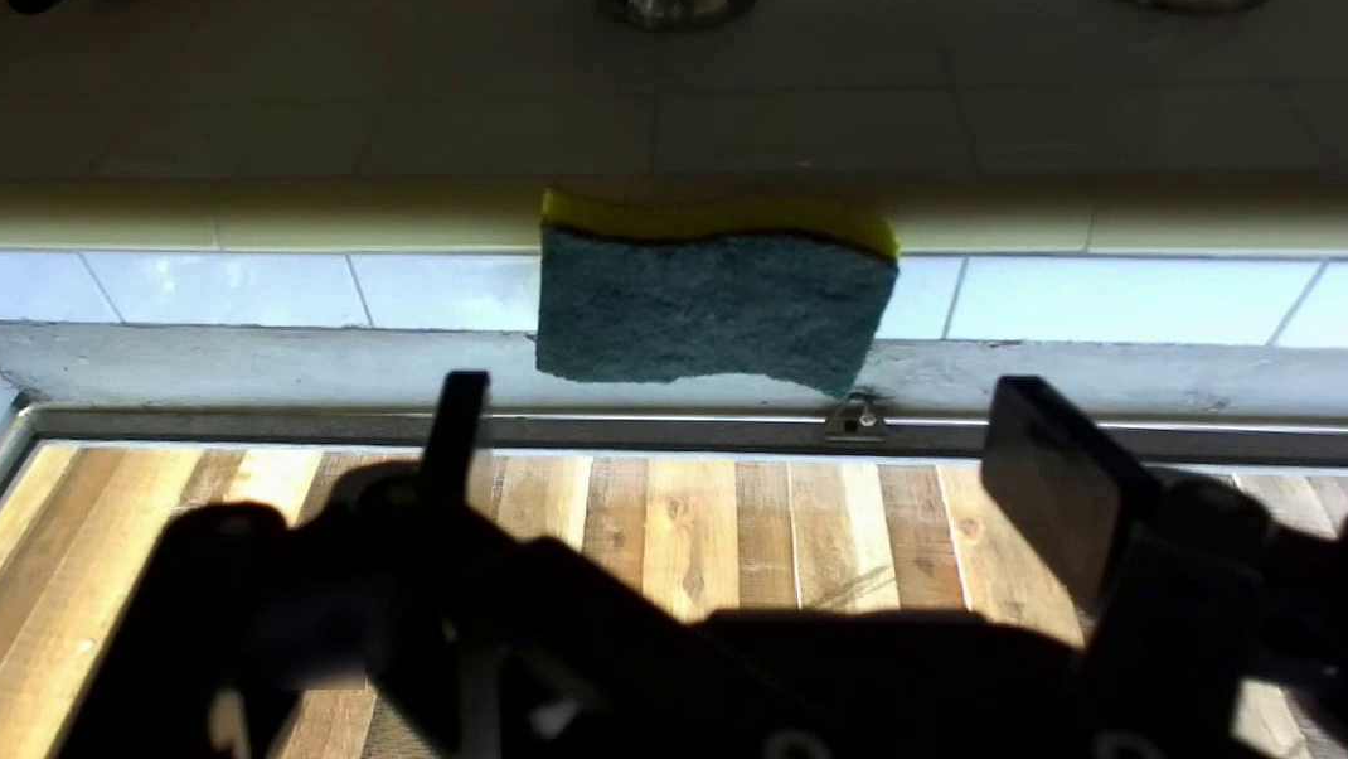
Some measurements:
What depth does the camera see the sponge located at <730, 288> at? 0.315 metres
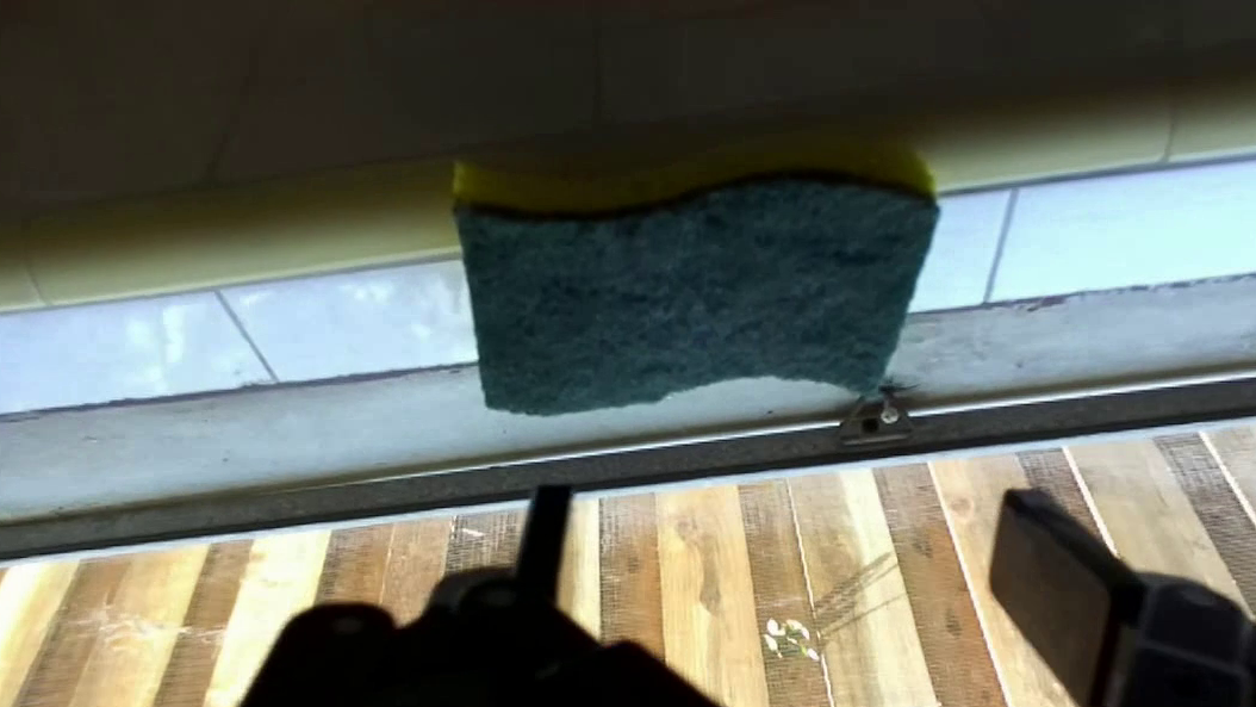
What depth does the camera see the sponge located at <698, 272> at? 0.228 metres
